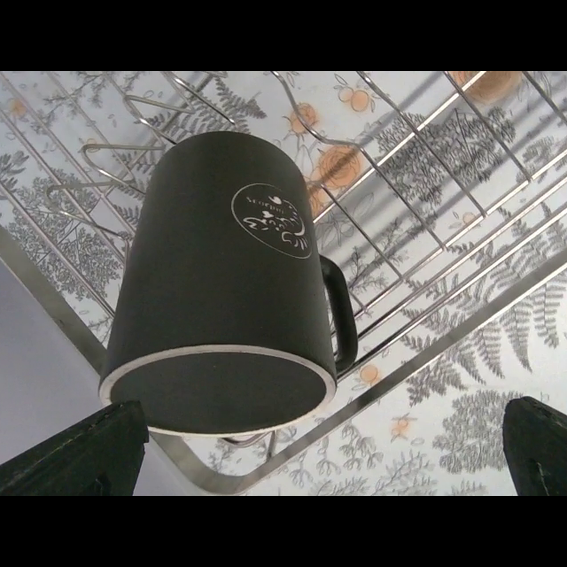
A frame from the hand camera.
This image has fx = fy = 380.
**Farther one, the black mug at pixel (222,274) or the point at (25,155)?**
the point at (25,155)

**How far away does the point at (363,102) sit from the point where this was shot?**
241mm

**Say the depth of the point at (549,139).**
216mm

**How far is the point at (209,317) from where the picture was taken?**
115mm

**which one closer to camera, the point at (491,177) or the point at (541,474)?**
the point at (541,474)

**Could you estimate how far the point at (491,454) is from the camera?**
257mm

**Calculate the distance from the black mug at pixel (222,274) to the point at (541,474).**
98mm

